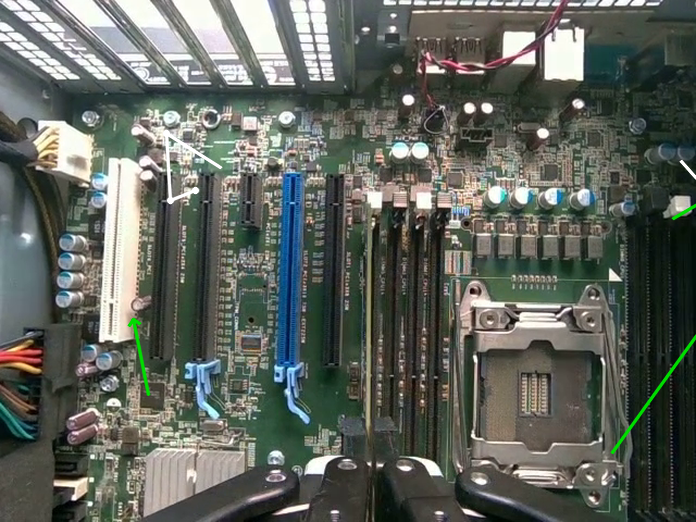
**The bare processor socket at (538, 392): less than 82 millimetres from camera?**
no

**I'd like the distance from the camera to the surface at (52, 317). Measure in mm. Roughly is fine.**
approx. 213 millimetres

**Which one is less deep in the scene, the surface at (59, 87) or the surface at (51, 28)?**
the surface at (51, 28)

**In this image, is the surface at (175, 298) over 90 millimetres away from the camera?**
yes

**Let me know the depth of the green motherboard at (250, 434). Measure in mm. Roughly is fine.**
approx. 205 millimetres

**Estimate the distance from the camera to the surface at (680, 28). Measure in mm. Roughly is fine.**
approx. 183 millimetres

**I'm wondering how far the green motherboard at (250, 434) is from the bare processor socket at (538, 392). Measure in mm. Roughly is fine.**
approx. 138 millimetres

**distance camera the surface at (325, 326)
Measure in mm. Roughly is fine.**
approx. 203 millimetres

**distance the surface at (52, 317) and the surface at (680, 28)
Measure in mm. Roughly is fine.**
approx. 320 millimetres

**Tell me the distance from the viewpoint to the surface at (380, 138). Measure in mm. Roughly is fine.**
approx. 212 millimetres

